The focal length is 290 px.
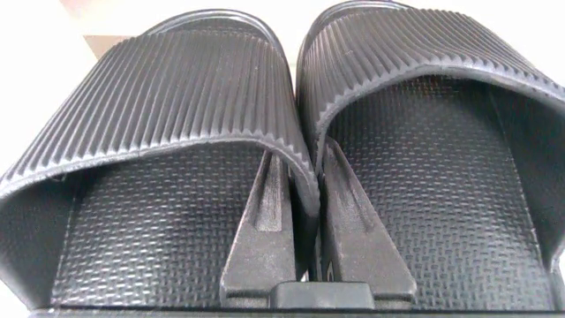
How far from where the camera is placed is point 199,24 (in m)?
0.172

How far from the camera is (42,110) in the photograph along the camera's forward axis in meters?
0.232

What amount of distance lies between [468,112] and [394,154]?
4.4 cm

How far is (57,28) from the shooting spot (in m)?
0.171

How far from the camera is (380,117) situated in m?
0.146

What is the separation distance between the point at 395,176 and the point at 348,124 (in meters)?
0.033

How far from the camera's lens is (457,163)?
0.142 meters

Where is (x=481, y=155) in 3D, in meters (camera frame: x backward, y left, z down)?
(-0.142, -0.100, -0.001)

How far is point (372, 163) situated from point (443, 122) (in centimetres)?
4.4

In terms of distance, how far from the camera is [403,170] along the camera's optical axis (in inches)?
5.54

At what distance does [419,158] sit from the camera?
144mm

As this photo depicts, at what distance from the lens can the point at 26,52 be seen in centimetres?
18.4

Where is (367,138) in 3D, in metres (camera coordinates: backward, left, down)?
(-0.145, -0.044, -0.010)

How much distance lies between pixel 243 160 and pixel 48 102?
193 mm

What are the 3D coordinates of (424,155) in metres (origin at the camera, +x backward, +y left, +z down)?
(-0.144, -0.073, -0.001)

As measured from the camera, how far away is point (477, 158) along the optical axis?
14.1cm
